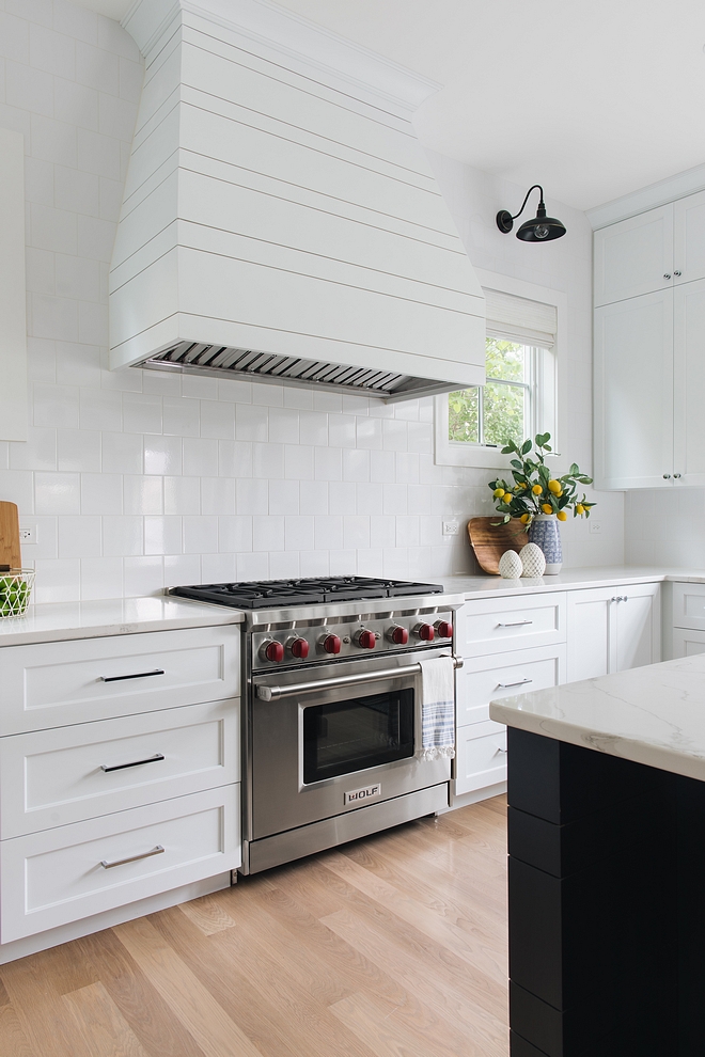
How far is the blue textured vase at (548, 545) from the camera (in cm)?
355.3
